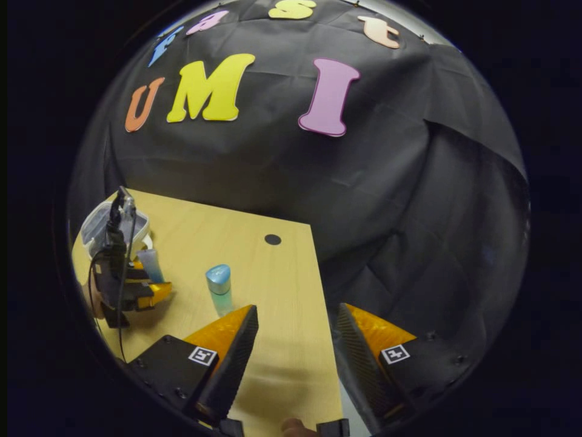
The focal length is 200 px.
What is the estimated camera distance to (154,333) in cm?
26.1

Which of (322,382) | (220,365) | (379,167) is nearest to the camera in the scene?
(220,365)

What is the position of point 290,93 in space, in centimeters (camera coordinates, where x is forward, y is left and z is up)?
(54.4, 0.5, 47.7)

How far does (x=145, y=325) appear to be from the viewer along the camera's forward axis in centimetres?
26.8

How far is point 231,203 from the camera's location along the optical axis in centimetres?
78.1

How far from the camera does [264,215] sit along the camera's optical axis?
2.645 feet

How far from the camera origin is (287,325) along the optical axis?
0.38 metres

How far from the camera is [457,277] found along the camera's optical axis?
497 mm

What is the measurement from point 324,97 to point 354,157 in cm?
27.2

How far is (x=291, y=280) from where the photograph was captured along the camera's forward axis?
0.51m

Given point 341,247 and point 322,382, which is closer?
point 322,382

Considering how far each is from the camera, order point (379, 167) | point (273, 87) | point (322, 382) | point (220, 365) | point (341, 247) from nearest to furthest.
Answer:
point (220, 365) → point (322, 382) → point (273, 87) → point (379, 167) → point (341, 247)

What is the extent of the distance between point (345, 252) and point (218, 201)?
0.62 meters

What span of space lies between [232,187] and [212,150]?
0.18 metres

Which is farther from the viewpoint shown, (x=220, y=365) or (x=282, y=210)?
(x=282, y=210)

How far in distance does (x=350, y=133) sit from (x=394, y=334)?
2.324 ft

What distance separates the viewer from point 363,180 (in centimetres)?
72.3

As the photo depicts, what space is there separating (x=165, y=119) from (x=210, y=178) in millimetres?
371

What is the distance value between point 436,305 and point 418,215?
428 mm

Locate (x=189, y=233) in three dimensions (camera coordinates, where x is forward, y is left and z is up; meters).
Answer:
(0.593, 0.333, -0.048)

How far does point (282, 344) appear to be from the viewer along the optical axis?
12.87 inches

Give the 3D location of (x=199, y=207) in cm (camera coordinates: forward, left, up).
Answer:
(75.6, 37.4, 6.0)

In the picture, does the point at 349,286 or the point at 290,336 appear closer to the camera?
the point at 290,336
